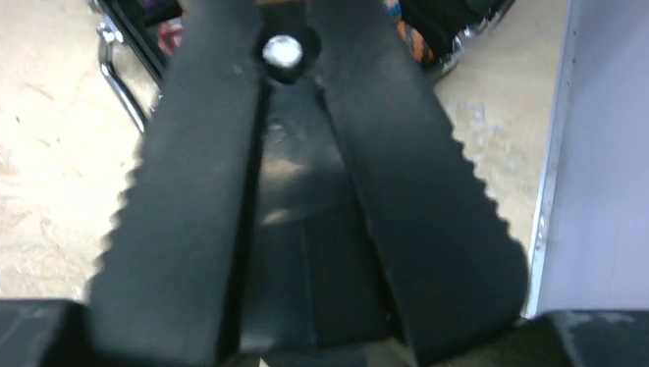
Say the depth of point (x=29, y=257). In inches, please. Tell me briefly.

It's roughly 12.5 inches from the lens.

does point (x=600, y=140) sit further than 7 inches away from the lens
True or false?

True

If you stretched a string from point (x=625, y=282) straight to point (x=318, y=131), how long would it be, in inches? Tell me briefly.

~10.0 inches

How far is point (x=208, y=109) from where the picture was taken, in inches? Tell me briefly.

Estimated at 2.4 inches.

Point (x=318, y=131) or point (x=625, y=282): which one is farther away from the camera? Tell me briefly.

Point (x=625, y=282) is farther.

Of the two, point (x=630, y=9) and point (x=530, y=0), which one is farther back? Tell me briefly.

Point (x=530, y=0) is the farther one.

